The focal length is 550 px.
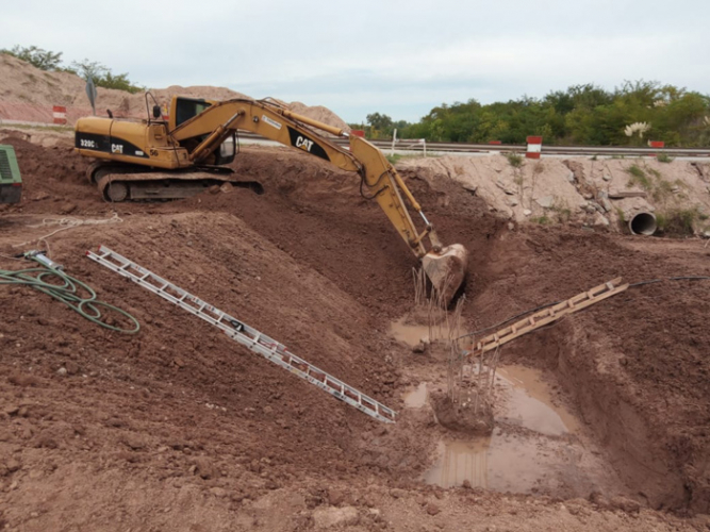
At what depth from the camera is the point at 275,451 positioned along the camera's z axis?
4.95m

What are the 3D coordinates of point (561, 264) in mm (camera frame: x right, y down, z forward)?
(3727, -29, 9945)

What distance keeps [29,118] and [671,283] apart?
71.2ft

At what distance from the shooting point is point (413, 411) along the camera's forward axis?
22.7 ft

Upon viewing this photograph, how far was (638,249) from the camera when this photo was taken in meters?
10.2

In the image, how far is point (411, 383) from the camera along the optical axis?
7746 mm

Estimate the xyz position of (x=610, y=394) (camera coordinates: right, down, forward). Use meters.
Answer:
(3.07, 1.54, 6.63)

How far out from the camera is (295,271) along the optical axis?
9648 mm

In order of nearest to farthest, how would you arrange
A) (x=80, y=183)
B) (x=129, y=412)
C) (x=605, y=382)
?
(x=129, y=412)
(x=605, y=382)
(x=80, y=183)

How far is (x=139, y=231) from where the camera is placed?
7512 millimetres

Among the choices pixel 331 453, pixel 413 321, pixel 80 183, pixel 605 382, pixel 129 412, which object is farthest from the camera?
pixel 80 183

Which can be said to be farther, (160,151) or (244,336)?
(160,151)

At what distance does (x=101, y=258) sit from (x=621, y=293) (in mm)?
7016

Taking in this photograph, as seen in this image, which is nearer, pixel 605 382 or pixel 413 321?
pixel 605 382

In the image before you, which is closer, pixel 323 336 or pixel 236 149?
pixel 323 336

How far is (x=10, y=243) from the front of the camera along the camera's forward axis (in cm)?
670

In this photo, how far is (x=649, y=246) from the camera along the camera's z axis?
1073 cm

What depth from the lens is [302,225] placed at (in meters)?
11.3

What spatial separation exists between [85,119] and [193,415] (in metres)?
8.11

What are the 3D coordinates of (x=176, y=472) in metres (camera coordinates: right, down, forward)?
(-1.23, 1.42, 3.79)

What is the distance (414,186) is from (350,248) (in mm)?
2292

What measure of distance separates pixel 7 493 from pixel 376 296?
311 inches

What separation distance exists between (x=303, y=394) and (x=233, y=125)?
6.00 metres
